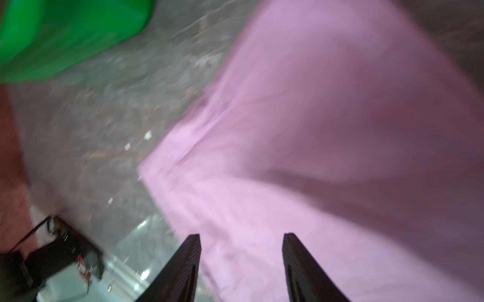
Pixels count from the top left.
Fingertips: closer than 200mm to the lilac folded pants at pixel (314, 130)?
Yes.

